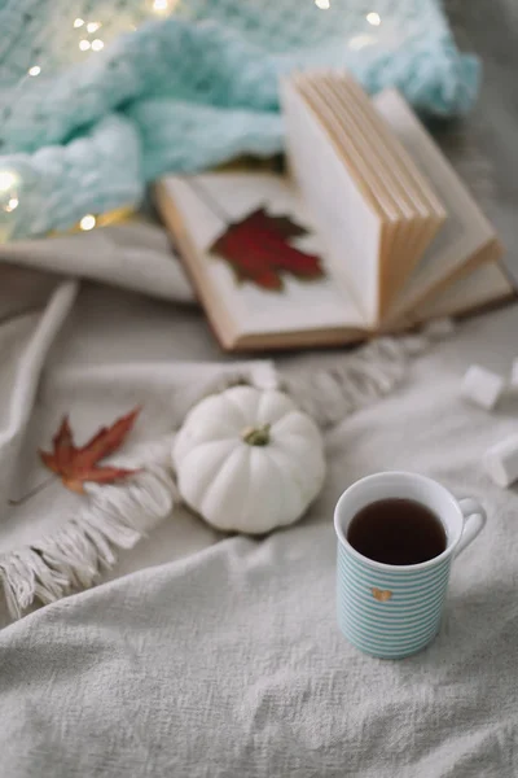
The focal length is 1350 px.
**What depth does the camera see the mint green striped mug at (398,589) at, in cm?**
That's 76.5 cm.

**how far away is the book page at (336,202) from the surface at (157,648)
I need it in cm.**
Looks like 38.0 cm.

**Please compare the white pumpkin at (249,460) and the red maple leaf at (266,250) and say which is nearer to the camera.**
The white pumpkin is closer to the camera.

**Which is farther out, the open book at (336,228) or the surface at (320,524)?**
That would be the open book at (336,228).

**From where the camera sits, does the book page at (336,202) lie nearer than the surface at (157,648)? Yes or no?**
no

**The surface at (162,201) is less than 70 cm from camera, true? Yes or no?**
no

